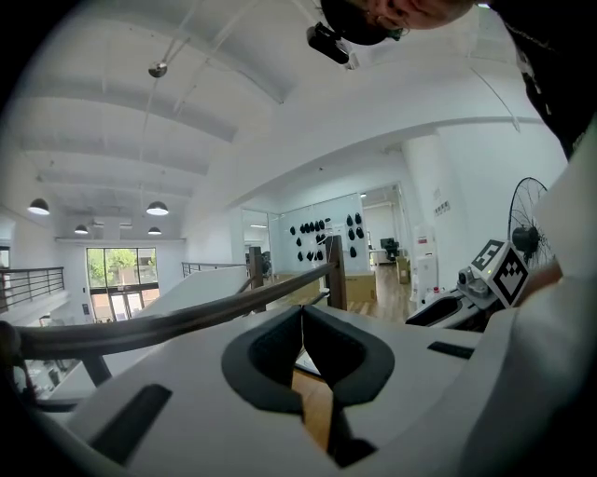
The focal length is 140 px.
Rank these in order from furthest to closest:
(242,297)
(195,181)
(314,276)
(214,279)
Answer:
(195,181)
(214,279)
(314,276)
(242,297)

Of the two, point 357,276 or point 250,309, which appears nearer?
point 250,309

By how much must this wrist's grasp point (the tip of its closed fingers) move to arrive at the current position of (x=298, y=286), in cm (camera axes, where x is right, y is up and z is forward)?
(-1.7, -23.0, 67.7)

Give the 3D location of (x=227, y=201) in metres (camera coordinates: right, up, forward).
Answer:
(-1.383, 0.688, 2.481)

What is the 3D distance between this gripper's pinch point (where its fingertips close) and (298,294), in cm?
352.8

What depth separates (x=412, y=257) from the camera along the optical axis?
230.6 cm

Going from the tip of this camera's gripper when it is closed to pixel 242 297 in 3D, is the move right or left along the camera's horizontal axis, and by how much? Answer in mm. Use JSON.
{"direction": "left", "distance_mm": 224}

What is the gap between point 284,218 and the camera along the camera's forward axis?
164.27 inches

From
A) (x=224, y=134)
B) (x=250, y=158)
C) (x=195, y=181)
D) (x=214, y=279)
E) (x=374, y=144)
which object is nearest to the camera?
(x=374, y=144)

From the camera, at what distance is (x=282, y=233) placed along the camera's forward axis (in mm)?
4191

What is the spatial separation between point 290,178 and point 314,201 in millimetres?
1884

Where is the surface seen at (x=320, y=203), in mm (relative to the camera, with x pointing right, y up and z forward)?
(532, 872, 3519)

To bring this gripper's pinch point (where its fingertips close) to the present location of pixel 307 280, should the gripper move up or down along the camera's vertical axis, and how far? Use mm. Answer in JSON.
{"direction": "down", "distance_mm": 220}

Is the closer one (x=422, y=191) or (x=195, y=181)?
(x=422, y=191)

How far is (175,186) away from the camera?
3.47 m

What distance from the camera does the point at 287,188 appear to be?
4.10m

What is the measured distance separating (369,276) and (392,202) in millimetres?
4517

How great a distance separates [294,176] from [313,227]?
1.96 meters

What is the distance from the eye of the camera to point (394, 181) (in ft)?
8.38

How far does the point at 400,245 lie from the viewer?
16.969 ft

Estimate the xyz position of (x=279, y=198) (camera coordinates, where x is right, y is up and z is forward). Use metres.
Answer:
(-0.621, 1.195, 4.228)

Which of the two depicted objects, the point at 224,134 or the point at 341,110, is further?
the point at 224,134

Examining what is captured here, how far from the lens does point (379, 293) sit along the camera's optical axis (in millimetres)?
2710

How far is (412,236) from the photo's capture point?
2341 mm

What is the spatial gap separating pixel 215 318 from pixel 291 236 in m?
3.62

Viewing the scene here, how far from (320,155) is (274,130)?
1.02 meters

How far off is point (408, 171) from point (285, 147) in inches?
100.79
